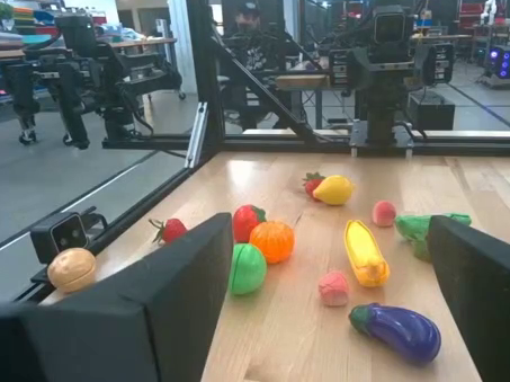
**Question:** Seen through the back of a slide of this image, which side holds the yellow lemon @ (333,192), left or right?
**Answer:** left

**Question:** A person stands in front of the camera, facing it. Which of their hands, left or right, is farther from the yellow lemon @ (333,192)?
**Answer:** right

